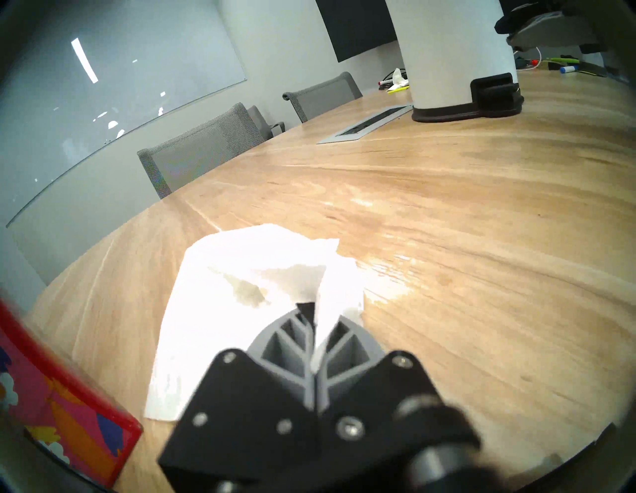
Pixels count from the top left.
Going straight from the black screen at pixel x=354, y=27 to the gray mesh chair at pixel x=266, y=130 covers 1.469 metres.
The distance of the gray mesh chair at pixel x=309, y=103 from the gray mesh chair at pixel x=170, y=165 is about 0.673 metres.
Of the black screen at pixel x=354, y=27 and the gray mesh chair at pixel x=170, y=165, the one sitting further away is the black screen.
